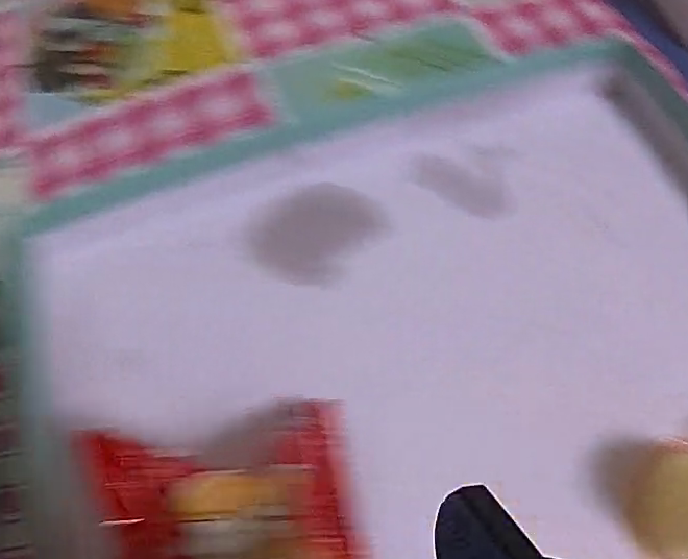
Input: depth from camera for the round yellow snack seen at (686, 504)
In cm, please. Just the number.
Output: 18.0
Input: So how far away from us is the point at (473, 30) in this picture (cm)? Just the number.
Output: 32.2
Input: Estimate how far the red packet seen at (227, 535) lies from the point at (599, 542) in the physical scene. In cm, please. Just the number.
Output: 12.6
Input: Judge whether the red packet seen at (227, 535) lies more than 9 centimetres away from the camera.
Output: yes
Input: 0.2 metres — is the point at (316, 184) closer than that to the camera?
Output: no
